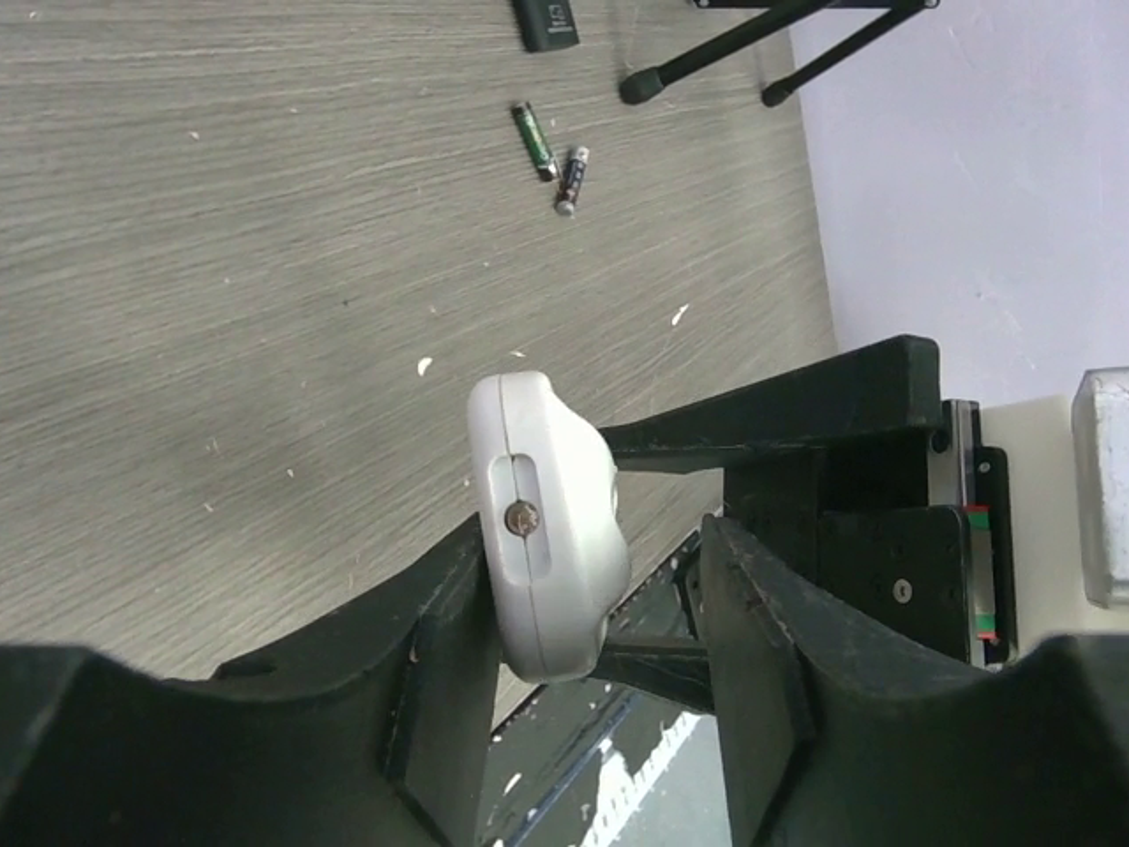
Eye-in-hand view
Measure the width of the remote from the image.
I'd estimate 0.8 inches.

real length of the remote?
Approximately 1.9 inches.

Compute the depth of the bench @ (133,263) in camera coordinates.
10.3 inches or so.

Could you estimate how far the remote is from the camera?
The remote sits about 4.5 inches away.

